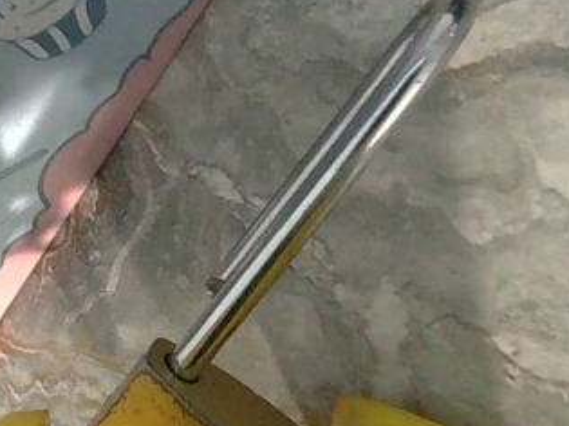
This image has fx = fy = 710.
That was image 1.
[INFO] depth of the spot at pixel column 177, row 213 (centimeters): 11
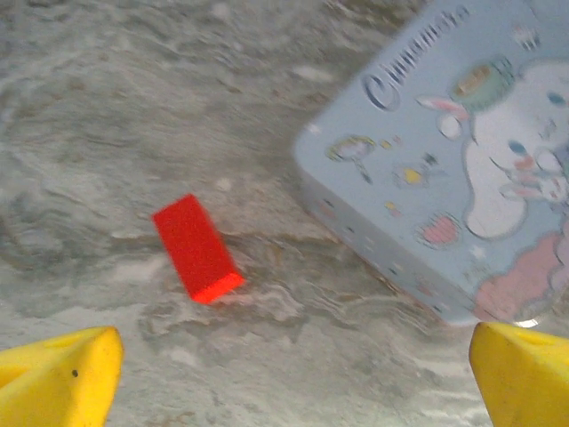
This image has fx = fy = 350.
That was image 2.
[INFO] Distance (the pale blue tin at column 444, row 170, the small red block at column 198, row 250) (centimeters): 14
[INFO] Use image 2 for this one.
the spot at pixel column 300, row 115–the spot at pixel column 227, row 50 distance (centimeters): 9
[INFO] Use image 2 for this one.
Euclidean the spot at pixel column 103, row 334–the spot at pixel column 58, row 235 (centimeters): 19
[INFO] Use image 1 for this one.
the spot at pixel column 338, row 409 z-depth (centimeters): 9
